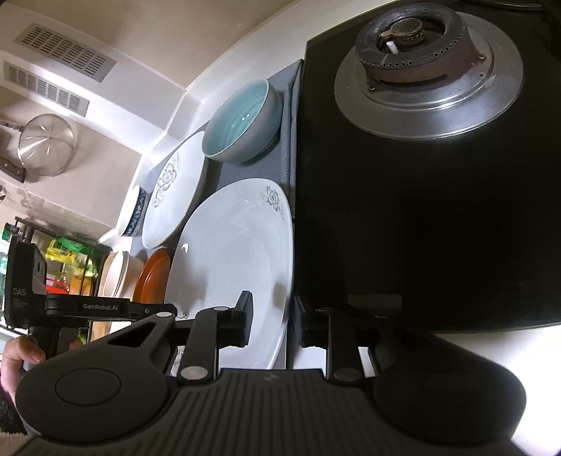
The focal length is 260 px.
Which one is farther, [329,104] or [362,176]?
[329,104]

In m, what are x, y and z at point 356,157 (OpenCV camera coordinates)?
(0.069, -0.064, 0.200)

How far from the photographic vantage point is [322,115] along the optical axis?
24.6 centimetres

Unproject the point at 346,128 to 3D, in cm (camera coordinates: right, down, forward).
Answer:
(6.8, -9.7, 21.6)

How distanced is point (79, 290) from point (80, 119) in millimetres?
557

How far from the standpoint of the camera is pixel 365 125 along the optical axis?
0.656ft

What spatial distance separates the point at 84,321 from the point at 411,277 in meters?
0.270

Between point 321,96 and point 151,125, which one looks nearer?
point 321,96

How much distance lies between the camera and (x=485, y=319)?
10.1cm

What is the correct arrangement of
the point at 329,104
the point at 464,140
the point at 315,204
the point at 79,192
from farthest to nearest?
the point at 79,192
the point at 329,104
the point at 315,204
the point at 464,140

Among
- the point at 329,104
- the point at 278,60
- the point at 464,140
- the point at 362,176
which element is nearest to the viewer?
the point at 464,140

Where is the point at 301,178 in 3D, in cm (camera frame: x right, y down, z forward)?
(2.8, -5.3, 23.6)

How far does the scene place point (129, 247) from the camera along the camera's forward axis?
1.947 ft

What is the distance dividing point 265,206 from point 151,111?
490 millimetres

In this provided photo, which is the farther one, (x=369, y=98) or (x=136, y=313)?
(x=136, y=313)

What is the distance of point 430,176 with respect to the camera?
0.150 m

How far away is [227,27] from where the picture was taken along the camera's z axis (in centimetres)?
39.8

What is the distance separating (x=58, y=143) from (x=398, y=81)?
2.164ft

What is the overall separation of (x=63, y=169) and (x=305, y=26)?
0.624 metres

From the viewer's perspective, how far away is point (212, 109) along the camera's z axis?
0.508m

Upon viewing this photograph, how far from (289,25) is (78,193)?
1.975 feet

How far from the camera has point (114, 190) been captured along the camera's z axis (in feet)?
1.892

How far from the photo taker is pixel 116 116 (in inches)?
19.21
